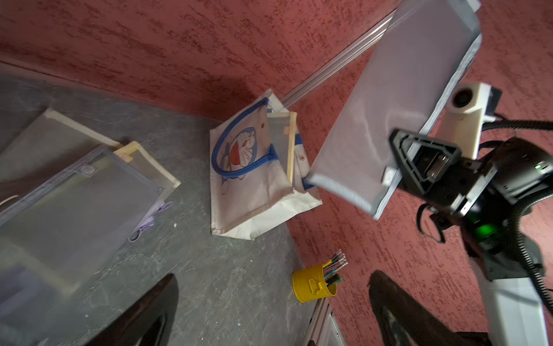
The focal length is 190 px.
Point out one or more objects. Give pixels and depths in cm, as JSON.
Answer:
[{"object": "blue handles", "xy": [271, 156], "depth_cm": 39.9}, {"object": "beige-trimmed pouch", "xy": [281, 141], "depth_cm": 51.9}]

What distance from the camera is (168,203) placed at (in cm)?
41.1

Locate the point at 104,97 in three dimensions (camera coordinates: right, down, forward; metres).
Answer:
(-0.345, -0.140, 0.393)

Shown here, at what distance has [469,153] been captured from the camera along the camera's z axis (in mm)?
231

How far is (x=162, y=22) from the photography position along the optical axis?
1.133 feet

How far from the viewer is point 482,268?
271 millimetres

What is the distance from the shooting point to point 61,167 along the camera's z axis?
0.293m

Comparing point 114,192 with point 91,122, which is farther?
point 91,122

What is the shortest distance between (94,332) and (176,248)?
14.9 centimetres

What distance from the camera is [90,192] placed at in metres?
0.286

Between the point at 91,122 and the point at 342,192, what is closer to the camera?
the point at 342,192

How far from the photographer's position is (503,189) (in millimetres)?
242

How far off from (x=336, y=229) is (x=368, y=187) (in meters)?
0.588

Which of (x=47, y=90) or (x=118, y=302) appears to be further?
(x=47, y=90)

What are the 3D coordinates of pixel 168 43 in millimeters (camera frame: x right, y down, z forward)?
(-210, -237, 384)

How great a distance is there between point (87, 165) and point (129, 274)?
17.0cm

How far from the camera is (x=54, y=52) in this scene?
318mm

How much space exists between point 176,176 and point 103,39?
263 millimetres
